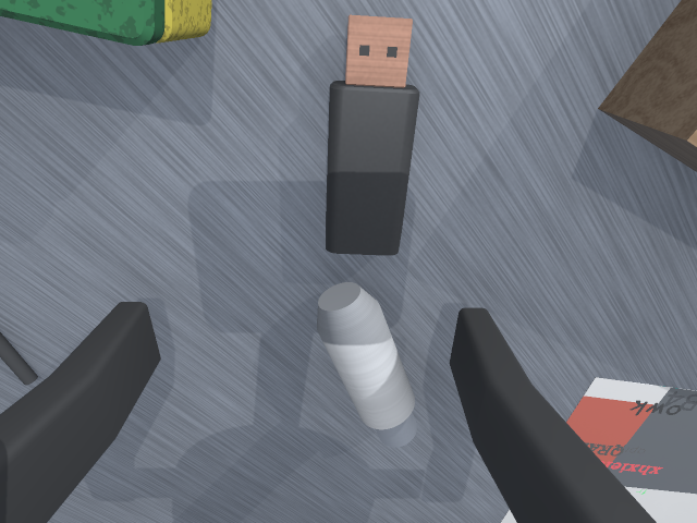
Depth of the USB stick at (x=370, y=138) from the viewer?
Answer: It's 8.7 centimeters away.
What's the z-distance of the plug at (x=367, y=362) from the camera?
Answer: Around 10.7 centimeters.
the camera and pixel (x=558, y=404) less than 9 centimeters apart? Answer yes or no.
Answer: no
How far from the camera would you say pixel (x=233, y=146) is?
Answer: Roughly 9.6 centimeters.
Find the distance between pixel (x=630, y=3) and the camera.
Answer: Its depth is about 8.3 centimeters.
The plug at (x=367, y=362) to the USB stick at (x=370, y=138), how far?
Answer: It's about 5.4 centimeters.
